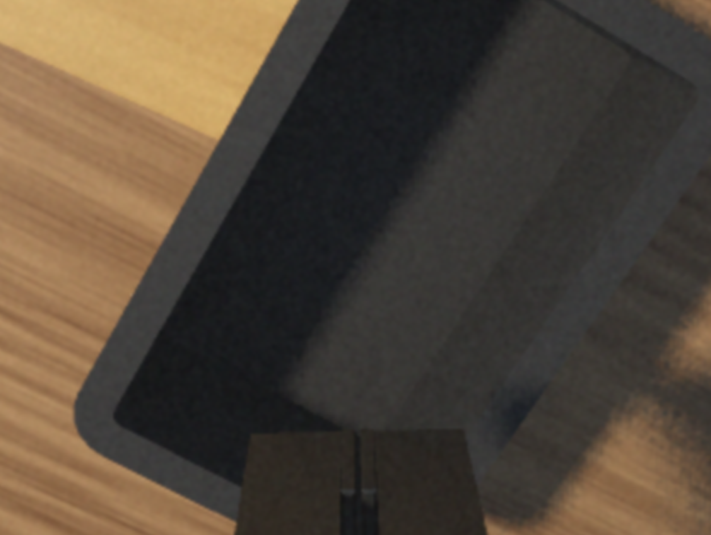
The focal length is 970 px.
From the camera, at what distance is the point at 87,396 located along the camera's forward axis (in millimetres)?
180

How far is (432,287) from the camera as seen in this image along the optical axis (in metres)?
0.219

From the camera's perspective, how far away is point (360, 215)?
213 mm

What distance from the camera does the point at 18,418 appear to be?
0.771 feet

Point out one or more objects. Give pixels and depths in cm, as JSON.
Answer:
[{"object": "tray", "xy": [408, 198], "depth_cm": 21.1}]

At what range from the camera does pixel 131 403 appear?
0.191 m

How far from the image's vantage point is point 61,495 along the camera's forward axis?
242 millimetres

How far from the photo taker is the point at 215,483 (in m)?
0.187

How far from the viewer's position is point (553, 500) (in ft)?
0.802
